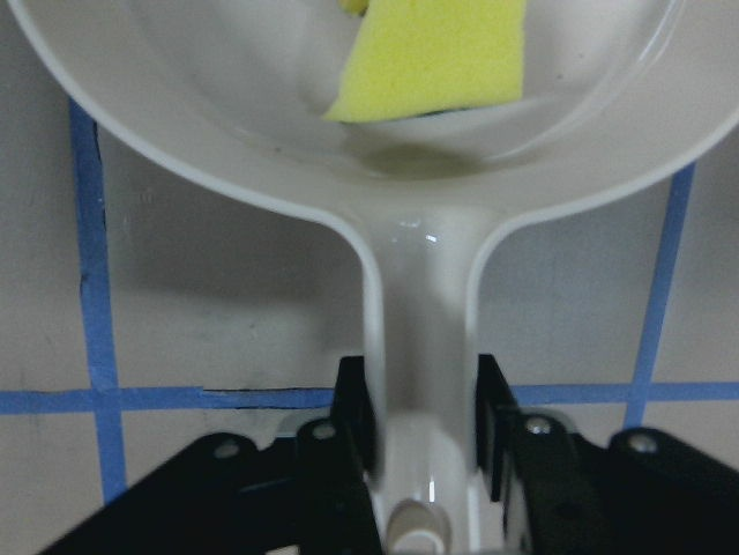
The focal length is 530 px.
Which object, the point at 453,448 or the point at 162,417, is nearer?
the point at 453,448

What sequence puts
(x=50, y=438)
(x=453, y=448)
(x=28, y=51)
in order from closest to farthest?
(x=453, y=448)
(x=28, y=51)
(x=50, y=438)

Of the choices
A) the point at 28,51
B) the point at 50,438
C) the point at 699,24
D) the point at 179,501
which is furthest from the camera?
the point at 50,438

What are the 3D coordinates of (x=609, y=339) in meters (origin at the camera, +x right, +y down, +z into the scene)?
(0.106, 0.028, 0.241)

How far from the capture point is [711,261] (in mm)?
245

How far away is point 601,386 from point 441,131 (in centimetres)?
14.3

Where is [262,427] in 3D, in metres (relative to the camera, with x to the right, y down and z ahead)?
(-0.046, 0.063, 0.222)

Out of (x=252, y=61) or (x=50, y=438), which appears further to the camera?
(x=50, y=438)

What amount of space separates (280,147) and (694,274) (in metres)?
0.195

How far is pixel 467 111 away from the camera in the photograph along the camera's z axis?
0.181 metres

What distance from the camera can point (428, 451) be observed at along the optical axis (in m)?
0.137

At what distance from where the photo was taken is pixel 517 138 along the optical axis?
0.181 m

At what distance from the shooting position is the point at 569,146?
0.567 ft

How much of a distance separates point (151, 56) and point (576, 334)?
0.198 meters

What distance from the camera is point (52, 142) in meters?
0.193

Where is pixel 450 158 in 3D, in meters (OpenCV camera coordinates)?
(0.026, -0.039, 0.180)

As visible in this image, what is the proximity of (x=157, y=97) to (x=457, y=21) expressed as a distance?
0.306 ft

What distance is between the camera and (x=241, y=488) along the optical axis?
0.315 ft

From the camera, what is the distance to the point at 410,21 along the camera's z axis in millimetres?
165

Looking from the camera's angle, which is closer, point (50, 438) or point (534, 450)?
point (534, 450)

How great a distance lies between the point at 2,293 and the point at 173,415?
3.05 inches

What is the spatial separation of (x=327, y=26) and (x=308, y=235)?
0.076 metres

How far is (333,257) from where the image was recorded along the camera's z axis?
0.215 m
